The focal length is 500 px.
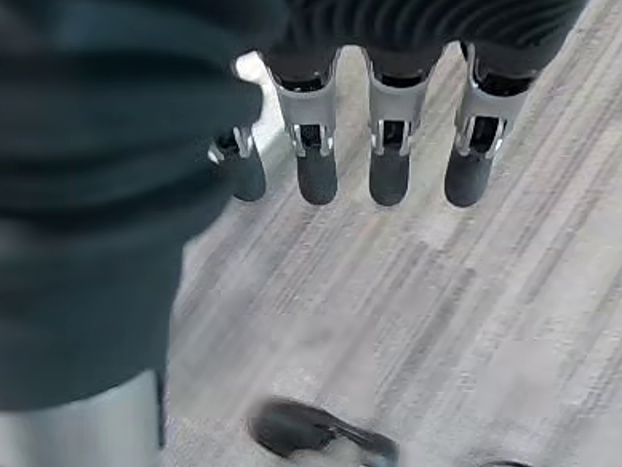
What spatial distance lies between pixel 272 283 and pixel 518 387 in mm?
323

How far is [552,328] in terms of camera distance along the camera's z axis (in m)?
0.577

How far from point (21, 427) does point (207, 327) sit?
587 millimetres

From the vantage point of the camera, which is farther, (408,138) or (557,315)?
(557,315)

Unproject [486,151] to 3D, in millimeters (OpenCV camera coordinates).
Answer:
(56, -26, 165)

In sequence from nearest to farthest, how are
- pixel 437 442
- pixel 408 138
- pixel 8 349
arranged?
pixel 8 349 → pixel 408 138 → pixel 437 442

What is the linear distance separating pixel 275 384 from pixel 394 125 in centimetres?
47.5

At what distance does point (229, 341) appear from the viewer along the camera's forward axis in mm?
619

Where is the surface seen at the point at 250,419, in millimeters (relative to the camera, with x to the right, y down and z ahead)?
(-74, 221, 584)

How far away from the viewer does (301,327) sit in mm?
613

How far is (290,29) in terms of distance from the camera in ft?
0.252

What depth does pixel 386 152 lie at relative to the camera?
0.629 ft

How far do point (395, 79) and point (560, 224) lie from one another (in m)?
0.541

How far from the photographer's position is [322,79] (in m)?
0.154

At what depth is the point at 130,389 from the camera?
0.207 feet

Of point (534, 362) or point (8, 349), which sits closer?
point (8, 349)

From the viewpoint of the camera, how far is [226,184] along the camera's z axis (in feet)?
0.221

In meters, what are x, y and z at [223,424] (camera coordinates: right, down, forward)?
(-0.107, 0.227, 0.586)

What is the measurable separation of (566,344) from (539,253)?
115 mm

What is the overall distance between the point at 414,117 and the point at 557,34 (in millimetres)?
73

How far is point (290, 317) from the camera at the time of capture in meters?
0.618

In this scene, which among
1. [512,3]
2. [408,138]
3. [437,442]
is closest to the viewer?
[512,3]
